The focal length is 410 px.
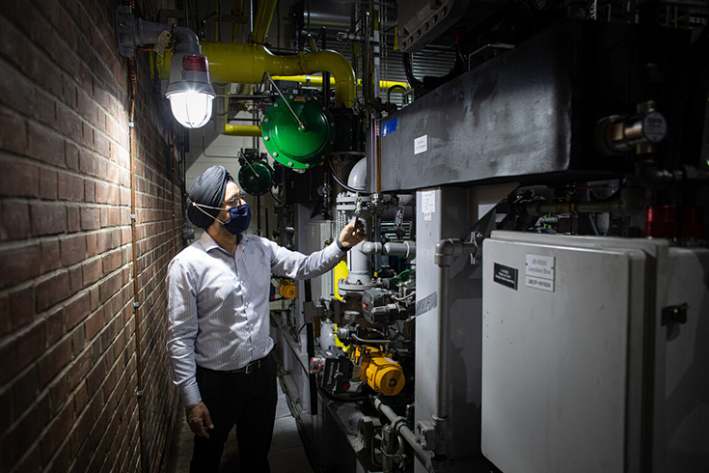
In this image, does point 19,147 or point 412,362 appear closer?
point 19,147

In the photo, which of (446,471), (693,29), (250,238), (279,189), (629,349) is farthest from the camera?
(279,189)

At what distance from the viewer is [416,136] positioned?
166cm

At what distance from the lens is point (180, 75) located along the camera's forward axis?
186 centimetres

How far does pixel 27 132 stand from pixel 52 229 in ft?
0.79

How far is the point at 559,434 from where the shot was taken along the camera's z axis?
1013mm

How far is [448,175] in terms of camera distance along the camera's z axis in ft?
4.71

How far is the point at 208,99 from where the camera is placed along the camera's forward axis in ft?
6.56

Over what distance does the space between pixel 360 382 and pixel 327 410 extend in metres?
0.29

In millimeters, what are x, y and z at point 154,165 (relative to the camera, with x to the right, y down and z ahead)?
(-1344, -477, 2772)

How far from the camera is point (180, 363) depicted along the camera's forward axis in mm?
1934

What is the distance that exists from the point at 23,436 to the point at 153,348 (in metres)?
1.92

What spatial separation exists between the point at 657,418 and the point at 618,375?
13 centimetres

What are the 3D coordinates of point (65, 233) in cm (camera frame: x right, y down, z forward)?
(-77, -1, 109)

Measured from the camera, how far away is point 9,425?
771 mm

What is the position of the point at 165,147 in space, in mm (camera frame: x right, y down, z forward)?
(-1579, -745, 3441)

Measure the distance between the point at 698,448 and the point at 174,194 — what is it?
4.25 metres

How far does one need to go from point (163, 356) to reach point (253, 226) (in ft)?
12.2

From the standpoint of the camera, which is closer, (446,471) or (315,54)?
(446,471)

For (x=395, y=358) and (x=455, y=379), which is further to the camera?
(x=395, y=358)

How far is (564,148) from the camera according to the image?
94 centimetres

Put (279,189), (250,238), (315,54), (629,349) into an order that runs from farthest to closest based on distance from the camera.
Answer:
(279,189) > (315,54) > (250,238) > (629,349)

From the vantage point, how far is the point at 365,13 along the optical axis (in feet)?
9.96
